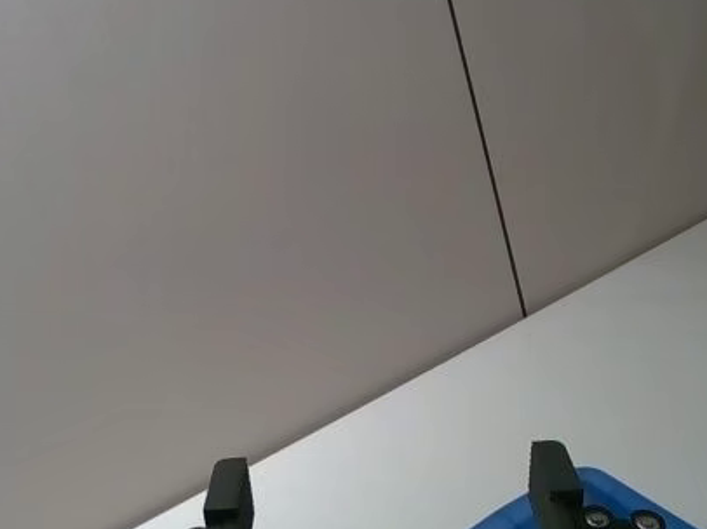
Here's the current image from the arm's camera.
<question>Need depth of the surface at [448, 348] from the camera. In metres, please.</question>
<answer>0.621 metres</answer>
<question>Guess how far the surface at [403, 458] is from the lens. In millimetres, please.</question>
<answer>503 millimetres</answer>
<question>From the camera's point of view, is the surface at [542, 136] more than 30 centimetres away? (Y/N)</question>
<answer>Y</answer>
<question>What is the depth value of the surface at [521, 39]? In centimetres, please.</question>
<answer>59.8 centimetres</answer>
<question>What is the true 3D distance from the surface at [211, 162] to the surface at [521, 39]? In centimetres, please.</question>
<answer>29.8 centimetres</answer>
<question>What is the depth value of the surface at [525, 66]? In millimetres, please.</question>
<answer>605 millimetres</answer>
